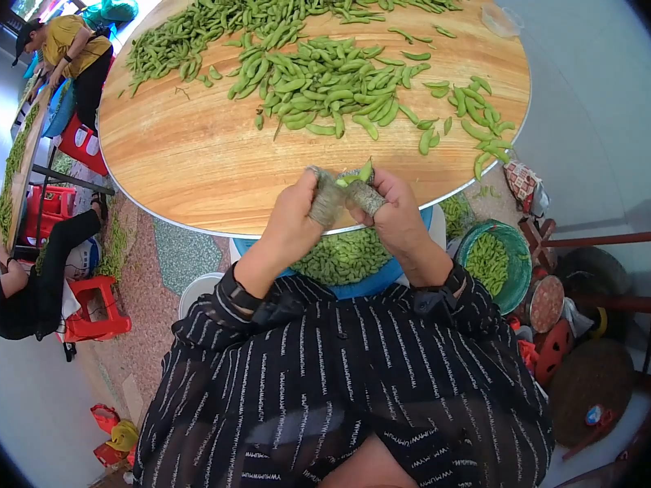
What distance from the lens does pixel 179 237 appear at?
1139mm

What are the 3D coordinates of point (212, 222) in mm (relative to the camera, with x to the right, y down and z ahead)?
(-165, -30, 340)

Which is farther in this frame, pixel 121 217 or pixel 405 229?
pixel 121 217

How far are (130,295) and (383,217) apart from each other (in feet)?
5.276

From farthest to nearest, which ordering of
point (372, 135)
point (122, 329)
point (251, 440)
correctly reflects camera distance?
point (122, 329), point (372, 135), point (251, 440)

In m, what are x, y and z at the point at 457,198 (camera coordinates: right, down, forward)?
(0.615, -0.206, 1.037)

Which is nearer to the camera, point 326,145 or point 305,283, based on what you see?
point 326,145

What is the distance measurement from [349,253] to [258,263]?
0.988 ft

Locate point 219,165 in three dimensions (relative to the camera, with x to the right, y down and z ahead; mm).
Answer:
(-162, -118, 343)

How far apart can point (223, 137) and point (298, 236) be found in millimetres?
230

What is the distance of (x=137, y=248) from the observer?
1167 mm

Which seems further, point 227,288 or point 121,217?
point 121,217

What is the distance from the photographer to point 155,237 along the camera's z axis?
3.797 ft

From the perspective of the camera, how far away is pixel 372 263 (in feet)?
1.708

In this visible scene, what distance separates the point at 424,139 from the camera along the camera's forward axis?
0.313 metres

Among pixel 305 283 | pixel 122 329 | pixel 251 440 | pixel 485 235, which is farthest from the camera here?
pixel 122 329

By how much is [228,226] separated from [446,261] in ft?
0.951

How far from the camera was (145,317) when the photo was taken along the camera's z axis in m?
1.157

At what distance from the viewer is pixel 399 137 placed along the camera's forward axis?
324 millimetres

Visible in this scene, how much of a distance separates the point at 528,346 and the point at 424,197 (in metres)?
0.869

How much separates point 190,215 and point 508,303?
0.969 m

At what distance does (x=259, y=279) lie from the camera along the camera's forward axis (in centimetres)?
25.6

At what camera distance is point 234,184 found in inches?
13.36
